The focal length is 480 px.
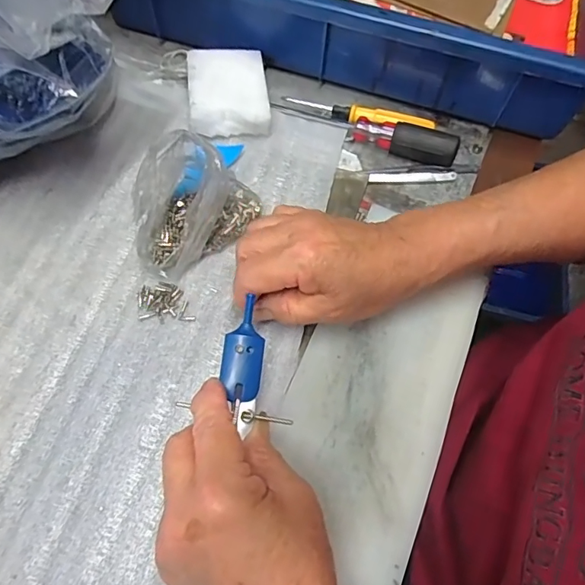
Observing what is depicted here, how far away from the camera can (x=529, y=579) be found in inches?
7.86

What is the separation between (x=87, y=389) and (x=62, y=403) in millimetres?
15

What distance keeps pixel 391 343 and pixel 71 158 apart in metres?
0.264

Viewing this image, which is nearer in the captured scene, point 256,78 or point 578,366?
point 578,366

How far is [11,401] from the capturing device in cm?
27.1

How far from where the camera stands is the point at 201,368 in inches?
11.31

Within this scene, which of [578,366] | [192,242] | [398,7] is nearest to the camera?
[578,366]

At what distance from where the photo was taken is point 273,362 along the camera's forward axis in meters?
0.291

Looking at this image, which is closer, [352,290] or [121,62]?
[352,290]

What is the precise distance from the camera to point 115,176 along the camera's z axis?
34.8cm

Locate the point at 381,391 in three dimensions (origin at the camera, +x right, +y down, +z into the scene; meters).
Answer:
(0.052, 0.058, 0.281)

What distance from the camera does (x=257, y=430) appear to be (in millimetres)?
243

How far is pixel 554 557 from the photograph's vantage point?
0.191m

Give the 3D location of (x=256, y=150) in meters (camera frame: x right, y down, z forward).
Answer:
(-0.027, -0.107, 0.363)

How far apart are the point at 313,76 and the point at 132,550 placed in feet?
1.219

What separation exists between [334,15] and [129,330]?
262mm

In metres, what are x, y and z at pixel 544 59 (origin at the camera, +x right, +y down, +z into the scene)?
(0.171, -0.158, 0.326)

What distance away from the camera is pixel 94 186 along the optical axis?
0.344 m

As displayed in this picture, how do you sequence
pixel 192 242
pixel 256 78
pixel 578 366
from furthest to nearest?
pixel 256 78, pixel 192 242, pixel 578 366

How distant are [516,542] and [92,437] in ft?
0.729

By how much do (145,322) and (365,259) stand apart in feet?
0.466

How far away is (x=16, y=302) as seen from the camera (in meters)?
0.298

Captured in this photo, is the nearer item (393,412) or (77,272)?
(393,412)
